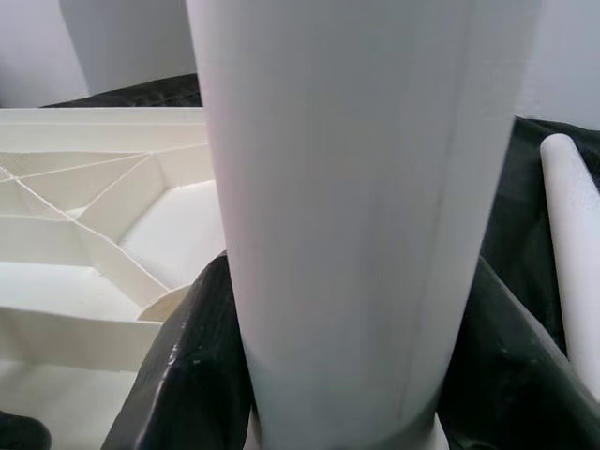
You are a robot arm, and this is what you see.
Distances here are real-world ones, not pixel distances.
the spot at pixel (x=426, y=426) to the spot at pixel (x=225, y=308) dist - 0.040 metres
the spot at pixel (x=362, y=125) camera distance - 0.047 metres
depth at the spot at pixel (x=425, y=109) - 0.047 metres
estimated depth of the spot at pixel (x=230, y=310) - 0.061 metres
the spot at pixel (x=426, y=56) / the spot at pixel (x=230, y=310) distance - 0.046 metres
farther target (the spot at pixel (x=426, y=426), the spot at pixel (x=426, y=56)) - the spot at pixel (x=426, y=426)
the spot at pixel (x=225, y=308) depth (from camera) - 0.061 metres
